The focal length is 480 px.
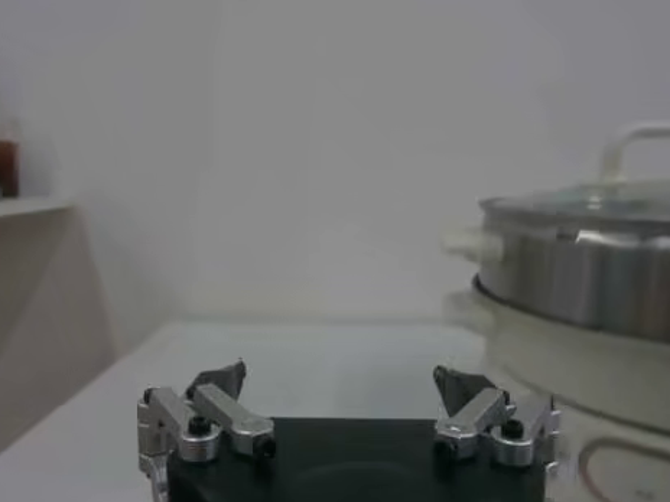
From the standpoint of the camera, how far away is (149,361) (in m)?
0.61

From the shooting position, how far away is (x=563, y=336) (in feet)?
1.04

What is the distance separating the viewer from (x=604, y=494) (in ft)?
1.03

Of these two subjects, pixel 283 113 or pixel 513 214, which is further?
pixel 283 113

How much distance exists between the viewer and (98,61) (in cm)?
72.4

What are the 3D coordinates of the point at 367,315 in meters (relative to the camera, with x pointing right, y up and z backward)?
(0.051, -0.102, -0.754)

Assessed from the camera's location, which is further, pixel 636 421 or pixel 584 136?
pixel 584 136

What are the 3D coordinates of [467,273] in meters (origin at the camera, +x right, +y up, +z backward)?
(0.204, -0.035, -0.738)

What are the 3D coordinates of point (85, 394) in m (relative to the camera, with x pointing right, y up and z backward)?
(-0.287, -0.165, -0.534)

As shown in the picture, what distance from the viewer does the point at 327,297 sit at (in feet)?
2.48

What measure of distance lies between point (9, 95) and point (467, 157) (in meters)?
0.72

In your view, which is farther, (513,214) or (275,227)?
(275,227)

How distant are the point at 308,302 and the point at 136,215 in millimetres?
311

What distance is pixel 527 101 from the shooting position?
2.272 feet

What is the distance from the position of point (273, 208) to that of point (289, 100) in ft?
0.54

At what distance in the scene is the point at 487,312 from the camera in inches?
15.10

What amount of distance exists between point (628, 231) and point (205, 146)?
60.2cm

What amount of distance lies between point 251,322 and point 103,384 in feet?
0.79

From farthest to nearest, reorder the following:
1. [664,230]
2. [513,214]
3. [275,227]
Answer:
[275,227] → [513,214] → [664,230]

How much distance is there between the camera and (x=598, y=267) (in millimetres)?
296

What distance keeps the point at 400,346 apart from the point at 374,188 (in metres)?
0.24

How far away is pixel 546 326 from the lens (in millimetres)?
328

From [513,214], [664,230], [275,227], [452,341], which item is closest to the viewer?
[664,230]
